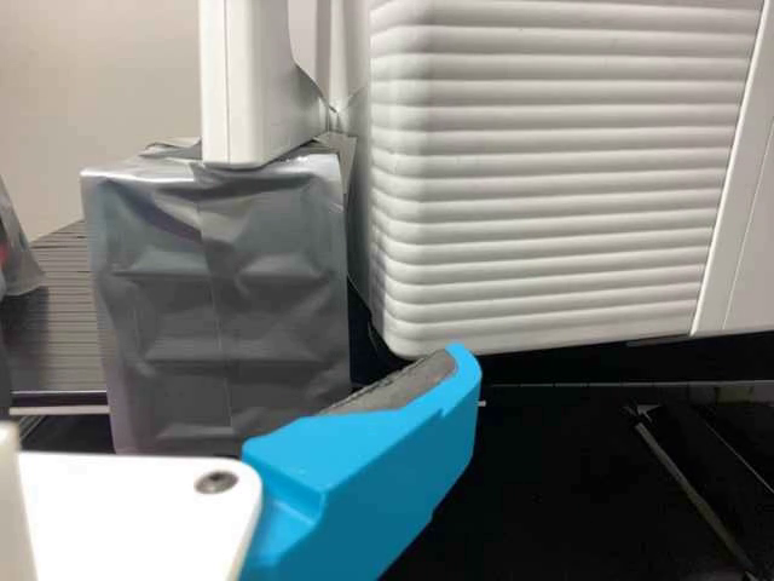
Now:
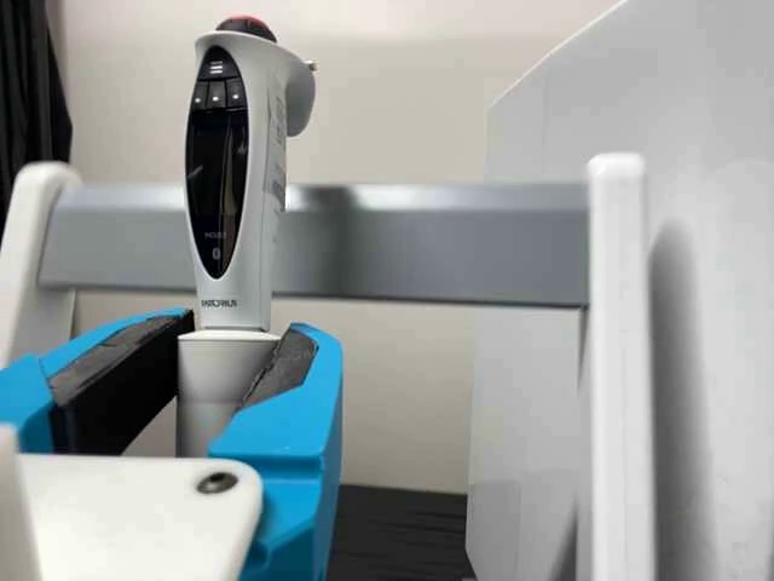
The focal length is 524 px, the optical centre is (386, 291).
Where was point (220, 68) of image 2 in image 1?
out of view
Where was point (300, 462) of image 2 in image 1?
on the gripper
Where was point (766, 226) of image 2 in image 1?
out of view
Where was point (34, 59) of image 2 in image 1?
out of view
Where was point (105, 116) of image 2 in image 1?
out of view
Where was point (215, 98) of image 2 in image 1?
out of view
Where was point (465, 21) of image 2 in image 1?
out of view
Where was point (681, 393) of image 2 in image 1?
out of view
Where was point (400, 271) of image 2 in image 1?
out of view
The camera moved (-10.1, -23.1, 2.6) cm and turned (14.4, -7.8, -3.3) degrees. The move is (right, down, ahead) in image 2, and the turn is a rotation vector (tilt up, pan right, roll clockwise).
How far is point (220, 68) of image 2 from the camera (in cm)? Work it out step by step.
Match in image 1: out of view, so can't triangulate
Depth by eye ≈ 13.3 cm
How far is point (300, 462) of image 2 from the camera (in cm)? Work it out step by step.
Match in image 1: it moves with the camera, so can't triangulate
Depth by eye ≈ 7.3 cm
